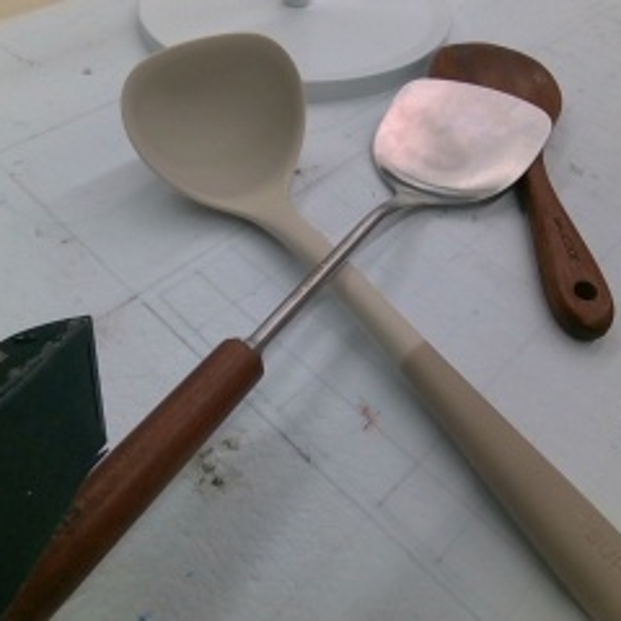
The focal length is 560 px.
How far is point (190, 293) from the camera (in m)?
0.232
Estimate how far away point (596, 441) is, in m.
0.199
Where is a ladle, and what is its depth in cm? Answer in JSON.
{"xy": [487, 65], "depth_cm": 33.4}
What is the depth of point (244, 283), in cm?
23.7
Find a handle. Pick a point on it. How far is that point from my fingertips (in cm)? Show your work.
Where the fingertips would meet: pixel (355, 347), depth ≈ 11.4 cm
Handle: pixel (573, 280), depth ≈ 22.8 cm
Ahead = object depth - fingertip depth = 22.8 - 11.4 = 11.4 cm
Right of the fingertips ≈ 9.8 cm
Down from the fingertips ≈ -1.9 cm
Distance = √(ahead² + right² + down²) = √(11.4² + 9.8² + (-1.9)²) = 15.2 cm
